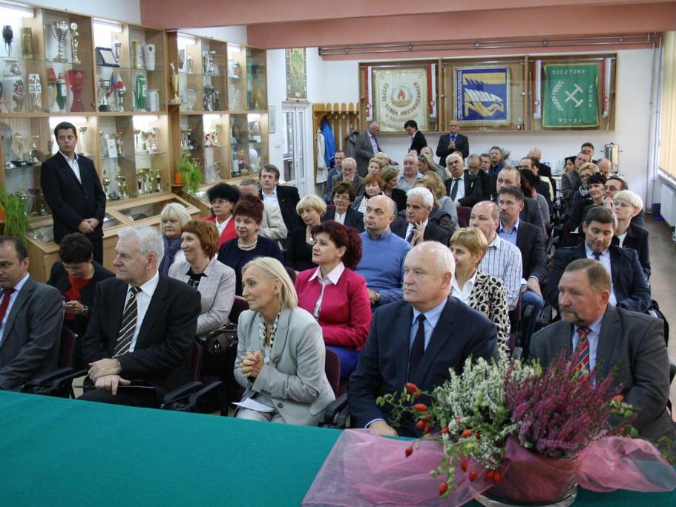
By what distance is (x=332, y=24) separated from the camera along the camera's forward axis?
1258 cm

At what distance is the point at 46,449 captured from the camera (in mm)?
2316

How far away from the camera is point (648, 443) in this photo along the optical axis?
189 centimetres

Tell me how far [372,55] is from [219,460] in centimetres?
1516

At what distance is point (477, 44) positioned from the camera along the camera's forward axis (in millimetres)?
15852

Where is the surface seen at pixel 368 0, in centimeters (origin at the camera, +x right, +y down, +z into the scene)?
(38, -317, 909)

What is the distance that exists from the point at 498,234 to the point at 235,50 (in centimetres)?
736

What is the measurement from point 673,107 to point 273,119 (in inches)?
295

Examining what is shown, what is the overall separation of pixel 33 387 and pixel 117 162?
5956 millimetres

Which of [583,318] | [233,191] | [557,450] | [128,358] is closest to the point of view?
[557,450]

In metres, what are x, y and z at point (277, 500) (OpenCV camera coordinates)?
(-0.16, 0.66, 1.94)

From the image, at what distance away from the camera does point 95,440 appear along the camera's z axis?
2.36 m

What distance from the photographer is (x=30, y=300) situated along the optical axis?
157 inches

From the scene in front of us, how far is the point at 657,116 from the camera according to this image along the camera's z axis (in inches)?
612

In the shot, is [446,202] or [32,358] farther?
[446,202]

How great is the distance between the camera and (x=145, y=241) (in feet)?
12.6

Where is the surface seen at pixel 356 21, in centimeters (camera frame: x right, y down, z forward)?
(33, -414, 1293)

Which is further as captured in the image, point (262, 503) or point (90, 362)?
point (90, 362)

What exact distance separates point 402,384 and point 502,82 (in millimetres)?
14165

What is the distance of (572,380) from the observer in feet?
5.65

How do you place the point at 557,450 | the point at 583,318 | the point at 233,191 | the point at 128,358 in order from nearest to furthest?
the point at 557,450
the point at 583,318
the point at 128,358
the point at 233,191

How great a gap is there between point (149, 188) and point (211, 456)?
7.93 m
